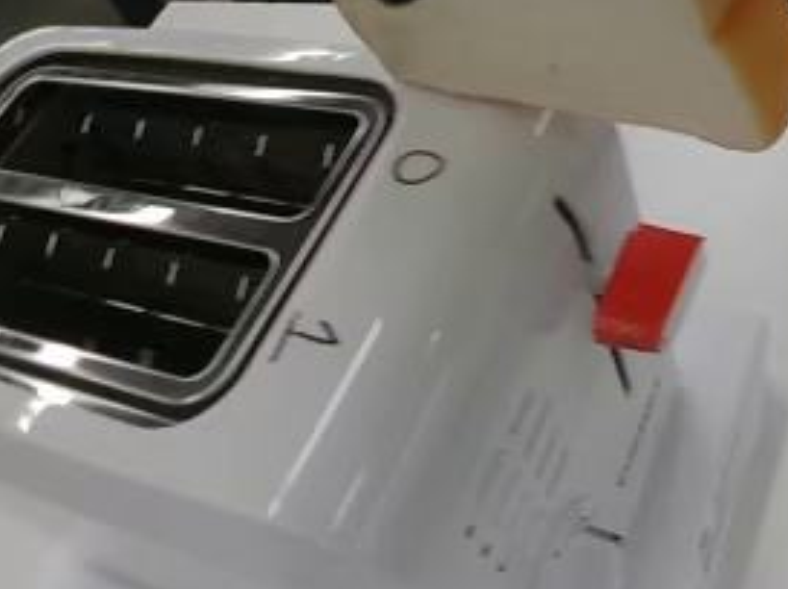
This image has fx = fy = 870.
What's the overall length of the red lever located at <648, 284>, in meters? about 0.03 m
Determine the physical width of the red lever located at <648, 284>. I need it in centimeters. about 2 cm
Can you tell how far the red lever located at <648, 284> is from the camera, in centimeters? about 23 cm
